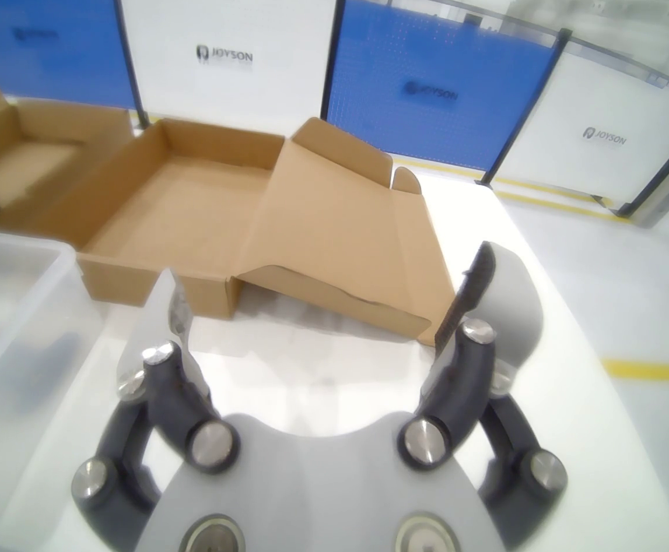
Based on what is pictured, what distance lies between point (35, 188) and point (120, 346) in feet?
0.744

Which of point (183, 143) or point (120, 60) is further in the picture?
point (120, 60)

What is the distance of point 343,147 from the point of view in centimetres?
46.6

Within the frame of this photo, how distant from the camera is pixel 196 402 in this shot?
7.1cm

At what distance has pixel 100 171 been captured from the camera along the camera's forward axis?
12.92 inches

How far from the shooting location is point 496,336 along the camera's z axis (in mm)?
86

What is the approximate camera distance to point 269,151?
46.9 cm

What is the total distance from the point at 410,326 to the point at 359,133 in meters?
2.255

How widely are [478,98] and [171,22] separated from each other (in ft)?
7.291

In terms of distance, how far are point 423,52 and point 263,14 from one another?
3.562 ft

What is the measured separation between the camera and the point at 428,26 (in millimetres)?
1640

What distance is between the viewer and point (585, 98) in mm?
1951

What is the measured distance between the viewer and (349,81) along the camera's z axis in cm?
188.5

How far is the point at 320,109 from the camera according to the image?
2.039 metres

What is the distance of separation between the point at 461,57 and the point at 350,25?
0.786 metres

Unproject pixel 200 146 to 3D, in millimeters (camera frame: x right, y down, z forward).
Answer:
(-236, -227, 462)

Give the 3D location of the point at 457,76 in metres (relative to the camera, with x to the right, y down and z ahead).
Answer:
(0.873, -1.414, 1.854)

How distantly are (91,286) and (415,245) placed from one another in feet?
1.307

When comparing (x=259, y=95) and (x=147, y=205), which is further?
(x=259, y=95)

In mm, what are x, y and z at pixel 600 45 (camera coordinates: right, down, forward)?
(1880, -1606, 1692)

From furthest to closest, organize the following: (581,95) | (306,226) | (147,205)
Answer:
(581,95) → (147,205) → (306,226)

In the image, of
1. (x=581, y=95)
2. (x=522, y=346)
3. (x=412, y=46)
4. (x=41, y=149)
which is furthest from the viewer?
(x=581, y=95)

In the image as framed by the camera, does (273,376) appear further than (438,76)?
No
